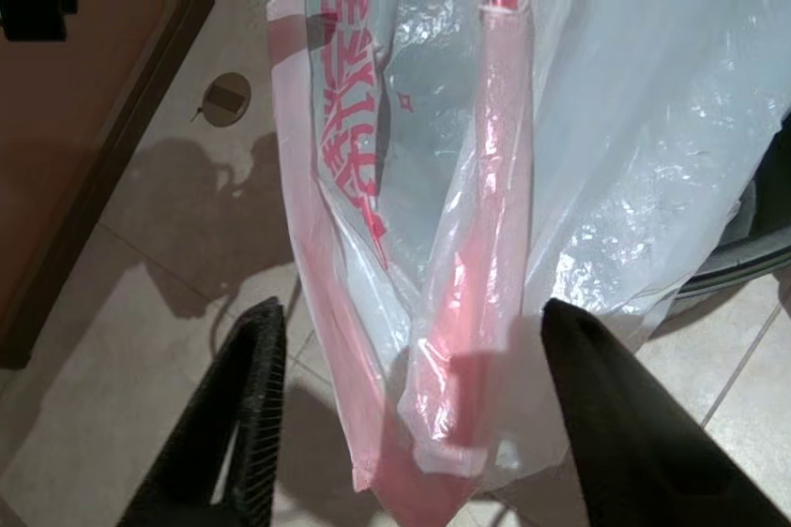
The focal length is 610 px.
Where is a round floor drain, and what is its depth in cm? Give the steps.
Pixel: (225, 97)
Endpoints: (211, 124), (241, 75)
Size in pixels = sqrt((241 - 211)**2 + (124 - 75)**2) = 57 px
True size ~ 5.7 cm
Distance from the camera = focal length * true size / size in pixels = 610 * 5.7 / 57 = 61.0 cm
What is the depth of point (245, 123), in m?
0.589
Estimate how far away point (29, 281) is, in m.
0.643
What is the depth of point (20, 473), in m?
0.662
